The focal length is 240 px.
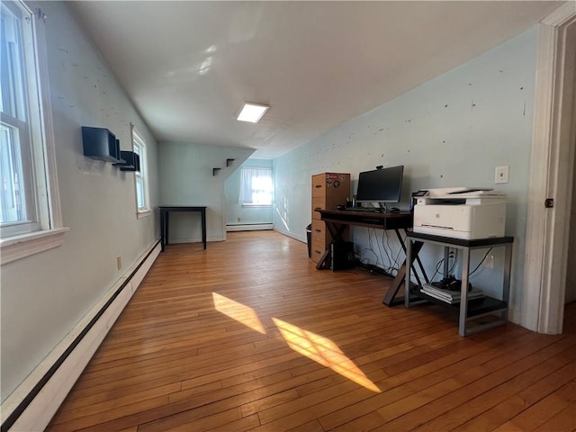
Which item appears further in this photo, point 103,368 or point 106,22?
point 106,22

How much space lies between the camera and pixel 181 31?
168 cm

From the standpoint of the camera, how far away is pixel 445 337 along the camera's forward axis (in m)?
1.63

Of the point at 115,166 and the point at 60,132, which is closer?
the point at 60,132

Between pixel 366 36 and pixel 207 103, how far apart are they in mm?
1957

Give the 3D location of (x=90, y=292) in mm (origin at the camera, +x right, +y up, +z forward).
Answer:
(-1313, -512, 1594)

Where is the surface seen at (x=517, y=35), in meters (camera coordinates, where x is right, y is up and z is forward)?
(1.67, 1.32, 1.75)

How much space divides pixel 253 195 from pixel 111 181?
5030 millimetres

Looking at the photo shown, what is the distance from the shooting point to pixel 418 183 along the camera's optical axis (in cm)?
258

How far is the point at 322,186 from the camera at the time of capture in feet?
11.2

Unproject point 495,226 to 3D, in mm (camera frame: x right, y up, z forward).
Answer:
(1465, -73, 1693)

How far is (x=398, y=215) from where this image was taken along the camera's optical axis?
7.26 ft

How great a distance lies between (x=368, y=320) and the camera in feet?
6.11

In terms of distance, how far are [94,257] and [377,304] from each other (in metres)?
2.26

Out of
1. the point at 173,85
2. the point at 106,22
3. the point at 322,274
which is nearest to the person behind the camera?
the point at 106,22

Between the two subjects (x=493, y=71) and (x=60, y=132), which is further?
(x=493, y=71)

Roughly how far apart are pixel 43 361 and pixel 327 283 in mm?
2261

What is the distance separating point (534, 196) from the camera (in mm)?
1661

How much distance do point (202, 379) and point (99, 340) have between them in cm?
79

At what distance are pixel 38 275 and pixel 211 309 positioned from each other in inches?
48.2

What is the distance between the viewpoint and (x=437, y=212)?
5.97 feet

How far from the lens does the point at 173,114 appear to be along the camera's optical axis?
3.37 m

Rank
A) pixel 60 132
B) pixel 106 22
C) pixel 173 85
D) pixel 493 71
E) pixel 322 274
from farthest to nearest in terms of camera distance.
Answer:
pixel 322 274
pixel 173 85
pixel 493 71
pixel 106 22
pixel 60 132
